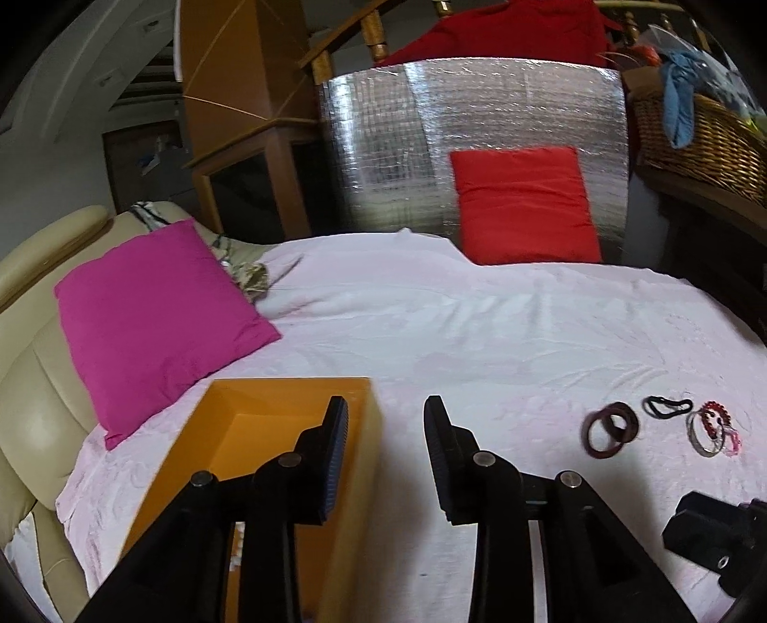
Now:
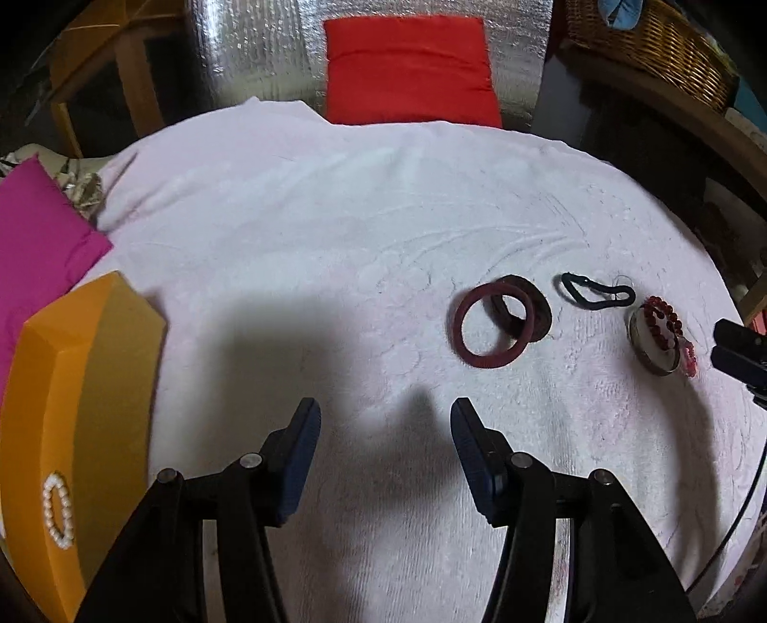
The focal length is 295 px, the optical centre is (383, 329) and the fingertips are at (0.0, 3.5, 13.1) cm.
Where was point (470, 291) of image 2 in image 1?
[594, 413]
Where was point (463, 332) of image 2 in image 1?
[589, 438]
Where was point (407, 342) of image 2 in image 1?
[559, 445]
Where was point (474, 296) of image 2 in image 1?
[596, 417]
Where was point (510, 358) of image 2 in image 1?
[615, 452]
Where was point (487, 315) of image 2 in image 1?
[603, 428]
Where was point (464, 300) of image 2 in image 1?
[590, 419]
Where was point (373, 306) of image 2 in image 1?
[538, 423]
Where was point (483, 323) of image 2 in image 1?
[601, 432]
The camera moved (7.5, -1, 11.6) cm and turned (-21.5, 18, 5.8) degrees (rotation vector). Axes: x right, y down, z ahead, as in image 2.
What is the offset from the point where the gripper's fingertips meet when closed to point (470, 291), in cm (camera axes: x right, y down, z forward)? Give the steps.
In image 1: (594, 413)
Lens distortion: too large to triangulate
Estimated depth ≈ 19.2 cm
Right of the camera ≈ 5.9 cm
Down from the camera ≈ -2.6 cm
From the fingertips = (right, down, depth) − fingertips = (5.9, -2.6, 19.2) − (0.0, 3.5, 13.1) = (5.9, -6.1, 6.1) cm
If I closed now, would that point be between the fingertips? no
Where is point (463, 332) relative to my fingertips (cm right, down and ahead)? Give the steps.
In image 1: (589, 438)
Lens distortion: too large to triangulate
Estimated depth ≈ 17.4 cm
Right of the camera = (x − centre x) × depth / focal length = (463 − 383) × 17.4 / 295 = 4.7 cm
Down from the camera = (y − centre y) × depth / focal length = (332 − 329) × 17.4 / 295 = 0.2 cm
From the fingertips = (right, down, depth) − fingertips = (4.7, 0.2, 17.4) − (0.0, 3.5, 13.1) = (4.7, -3.3, 4.3) cm
If I closed now, would that point be between the fingertips? no
